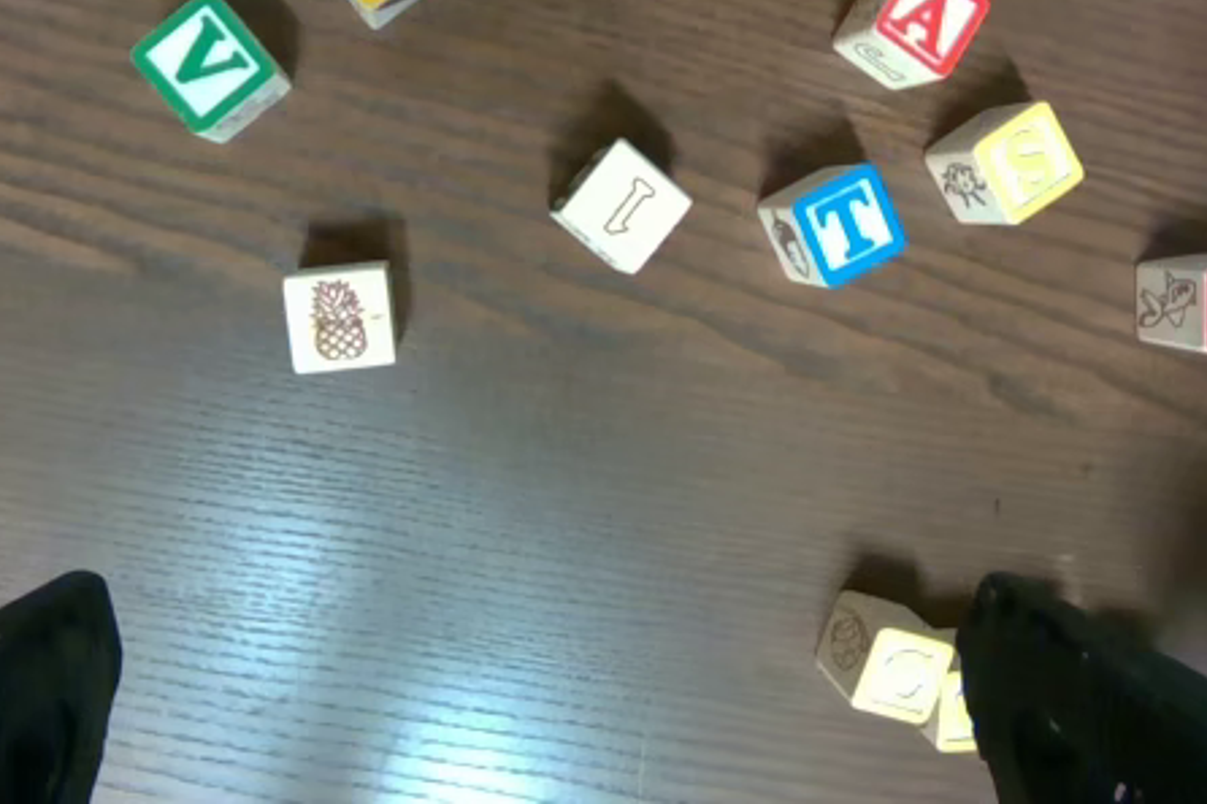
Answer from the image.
**Question:** Which half of the photo would you search to find the pineapple block near x=342, y=293, left or right?
**Answer:** left

**Question:** Would swinging the camera right bring the pineapple block near x=342, y=293 closer to the middle of the image?
**Answer:** no

